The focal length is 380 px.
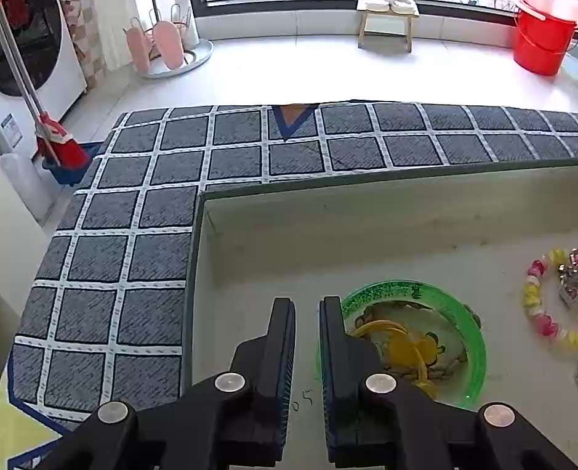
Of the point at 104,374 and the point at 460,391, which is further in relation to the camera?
the point at 104,374

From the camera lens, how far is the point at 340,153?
0.859 ft

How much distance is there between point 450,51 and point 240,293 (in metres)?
1.793

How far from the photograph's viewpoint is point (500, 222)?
20.8 cm

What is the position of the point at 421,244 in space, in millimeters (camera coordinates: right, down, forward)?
(74, 6, 204)

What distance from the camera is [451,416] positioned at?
2.76 inches

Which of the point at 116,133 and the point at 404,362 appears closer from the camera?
the point at 404,362

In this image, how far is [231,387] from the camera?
0.257 feet

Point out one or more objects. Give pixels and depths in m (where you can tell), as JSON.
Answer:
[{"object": "shallow cream tray", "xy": [490, 222], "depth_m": 0.208}, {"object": "green bangle", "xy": [475, 348]}, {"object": "red bucket", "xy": [546, 37], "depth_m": 1.250}, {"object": "yellow hair tie", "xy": [404, 348]}]

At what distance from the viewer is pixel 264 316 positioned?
18.6 cm

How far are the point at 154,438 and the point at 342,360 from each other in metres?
0.047

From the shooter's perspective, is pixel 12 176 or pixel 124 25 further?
pixel 124 25

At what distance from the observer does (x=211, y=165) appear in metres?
0.263

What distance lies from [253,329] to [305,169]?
121mm

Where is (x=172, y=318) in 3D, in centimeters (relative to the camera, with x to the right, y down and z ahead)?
(-6.1, 4.4, 19.0)

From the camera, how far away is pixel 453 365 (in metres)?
0.151

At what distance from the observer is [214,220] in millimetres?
206

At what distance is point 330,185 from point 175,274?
10.0 centimetres
